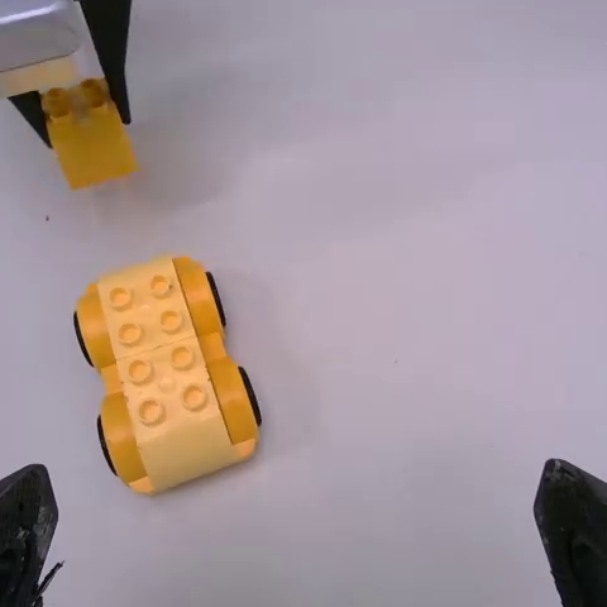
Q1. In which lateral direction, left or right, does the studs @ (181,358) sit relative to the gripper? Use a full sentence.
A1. To bring the tool in line with the studs @ (181,358), nudge it left.

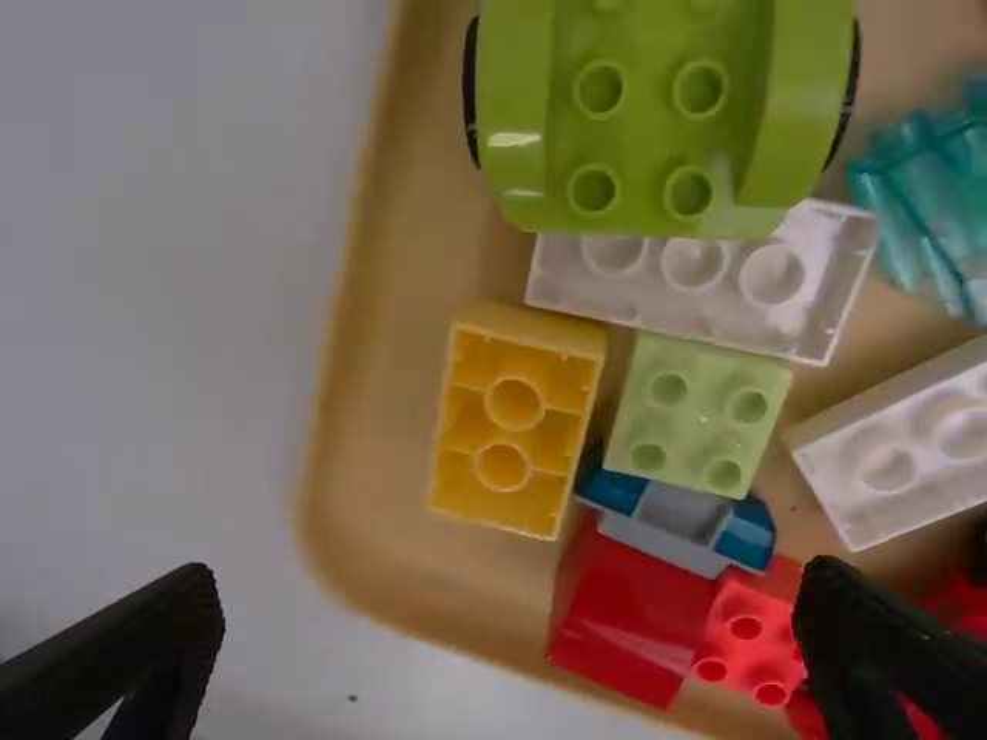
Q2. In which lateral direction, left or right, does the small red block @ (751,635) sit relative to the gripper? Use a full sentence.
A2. To bring the tool in line with the small red block @ (751,635), nudge it right.

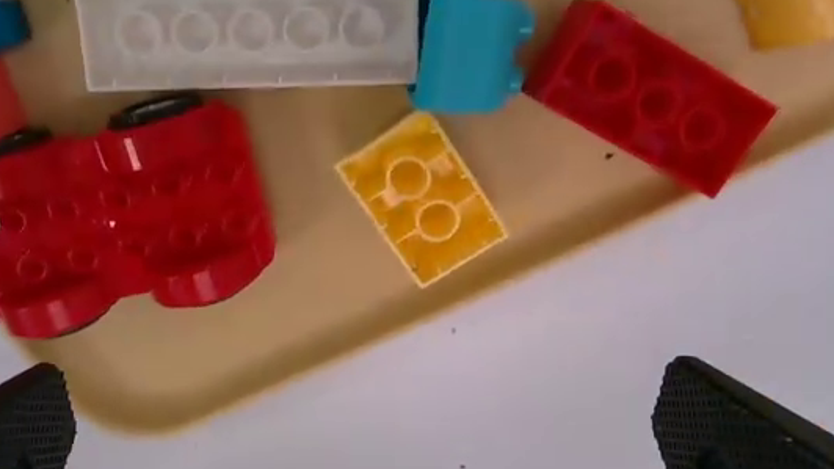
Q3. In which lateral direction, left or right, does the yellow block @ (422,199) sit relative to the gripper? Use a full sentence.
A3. To bring the tool in line with the yellow block @ (422,199), nudge it right.

